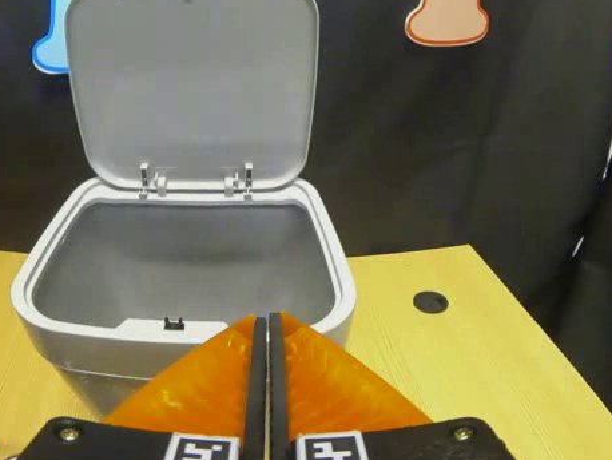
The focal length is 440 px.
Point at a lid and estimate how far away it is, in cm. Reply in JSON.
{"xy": [189, 42], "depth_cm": 25.6}
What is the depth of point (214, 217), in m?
0.327
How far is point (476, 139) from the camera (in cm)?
53.4
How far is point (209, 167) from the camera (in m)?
0.313
